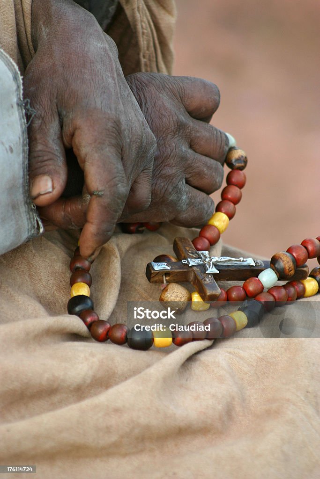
Estimate the distance from the camera to the brown wooden bead at pixel (283,264).
A) 86.1 centimetres
B) 23.7 centimetres
C) 45.2 centimetres
Answer:
C
Between the crucifix at pixel (207,267) and the black bead at pixel (252,312), what's the distance?
A) 18.6 centimetres
B) 8.5 centimetres
C) 3.9 centimetres
Answer:
C
How much distance separates the camera from the crucifix?
A) 45.5 centimetres
B) 69.5 centimetres
Answer:
A
Compute the depth of the black bead at pixel (252,312) in camera coordinates.
A) 43.5 centimetres
B) 22.0 centimetres
Answer:
A
Can you tell if point (170,204) is more than 40 centimetres away from the camera?
A) No
B) Yes
Answer:
B
Estimate the distance from the camera to point (140,319).
A) 43.4 centimetres
B) 136.5 centimetres
C) 77.0 centimetres
Answer:
A
Distance from camera to point (18,4): does it exceed 90 centimetres?
A) No
B) Yes
Answer:
A
